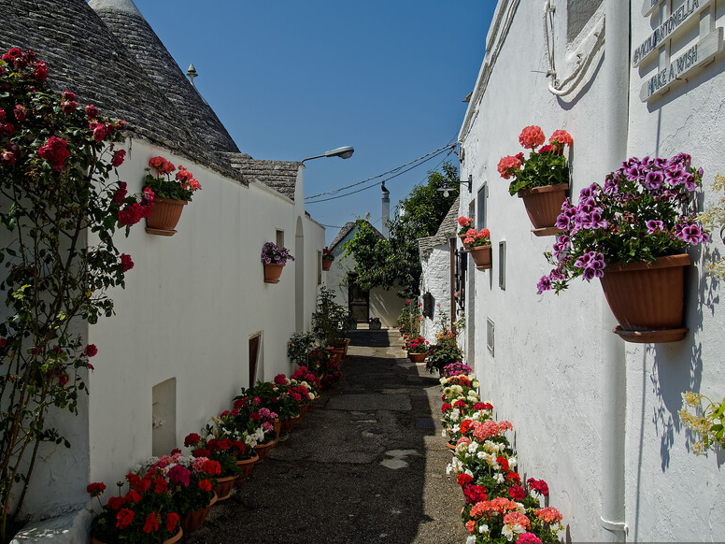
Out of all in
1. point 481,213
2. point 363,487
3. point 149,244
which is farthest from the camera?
point 481,213

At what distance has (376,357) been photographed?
1699 cm

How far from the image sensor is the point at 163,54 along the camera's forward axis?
10545mm

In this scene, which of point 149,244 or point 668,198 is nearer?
point 668,198

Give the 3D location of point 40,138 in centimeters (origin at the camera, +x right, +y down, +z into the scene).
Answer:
(-203, -84, 359)

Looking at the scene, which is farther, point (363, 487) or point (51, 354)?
point (363, 487)

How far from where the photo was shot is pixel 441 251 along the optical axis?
49.7 ft

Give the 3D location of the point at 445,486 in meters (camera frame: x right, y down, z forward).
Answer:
(0.92, 2.40, 6.42)

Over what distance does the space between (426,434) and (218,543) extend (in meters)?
4.31

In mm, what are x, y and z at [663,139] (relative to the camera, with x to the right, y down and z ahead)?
(1261, -554, 2414)

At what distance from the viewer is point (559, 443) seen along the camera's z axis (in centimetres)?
390

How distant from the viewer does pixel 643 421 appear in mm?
2610

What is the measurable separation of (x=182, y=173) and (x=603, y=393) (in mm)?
4120

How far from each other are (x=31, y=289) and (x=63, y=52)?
3.01 meters

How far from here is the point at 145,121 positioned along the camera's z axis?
5579 millimetres

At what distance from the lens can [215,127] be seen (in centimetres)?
1125

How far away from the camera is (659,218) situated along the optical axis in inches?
86.3

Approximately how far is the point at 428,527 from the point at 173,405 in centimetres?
274

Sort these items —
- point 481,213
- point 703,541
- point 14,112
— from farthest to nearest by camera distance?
point 481,213, point 14,112, point 703,541

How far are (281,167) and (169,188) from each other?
727 cm

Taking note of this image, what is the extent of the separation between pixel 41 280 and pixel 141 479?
182 centimetres

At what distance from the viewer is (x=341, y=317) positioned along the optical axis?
1690 cm

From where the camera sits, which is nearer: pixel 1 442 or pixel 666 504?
pixel 666 504
